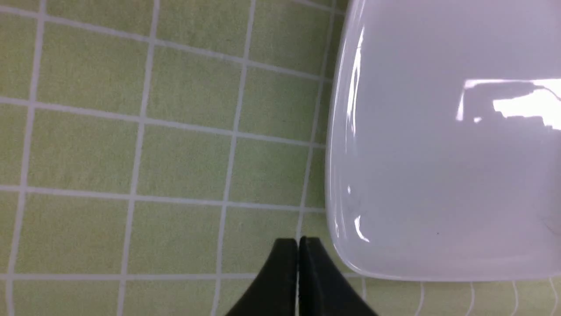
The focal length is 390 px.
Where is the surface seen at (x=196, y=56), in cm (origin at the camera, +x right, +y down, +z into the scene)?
(-4.6, -5.6, 20.9)

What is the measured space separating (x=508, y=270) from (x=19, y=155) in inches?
12.63

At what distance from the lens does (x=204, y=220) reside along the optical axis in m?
0.220

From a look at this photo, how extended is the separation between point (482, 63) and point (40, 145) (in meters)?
0.272

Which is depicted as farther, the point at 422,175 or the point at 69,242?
the point at 422,175

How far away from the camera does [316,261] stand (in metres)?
0.097

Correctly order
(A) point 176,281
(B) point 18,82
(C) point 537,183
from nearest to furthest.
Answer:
(B) point 18,82 → (A) point 176,281 → (C) point 537,183

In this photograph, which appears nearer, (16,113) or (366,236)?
(16,113)

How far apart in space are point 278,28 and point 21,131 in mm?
139

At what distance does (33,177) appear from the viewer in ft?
0.615

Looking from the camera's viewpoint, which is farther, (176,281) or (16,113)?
(176,281)

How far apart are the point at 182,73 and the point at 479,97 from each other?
20.0cm

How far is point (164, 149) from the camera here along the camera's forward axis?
0.683 ft

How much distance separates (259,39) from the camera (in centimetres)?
22.1

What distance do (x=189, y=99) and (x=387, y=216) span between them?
142 mm

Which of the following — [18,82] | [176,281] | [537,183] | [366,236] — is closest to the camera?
[18,82]

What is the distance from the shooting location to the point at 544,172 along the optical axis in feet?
1.017

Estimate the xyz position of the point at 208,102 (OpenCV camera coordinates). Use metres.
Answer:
(-0.040, -0.033, 0.214)

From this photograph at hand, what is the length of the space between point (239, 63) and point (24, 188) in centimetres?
12.2

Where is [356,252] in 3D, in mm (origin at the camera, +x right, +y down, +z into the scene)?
(47, 57, 253)

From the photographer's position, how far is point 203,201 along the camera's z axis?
21.9 cm

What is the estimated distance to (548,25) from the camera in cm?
29.4

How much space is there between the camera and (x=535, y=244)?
1.017 ft
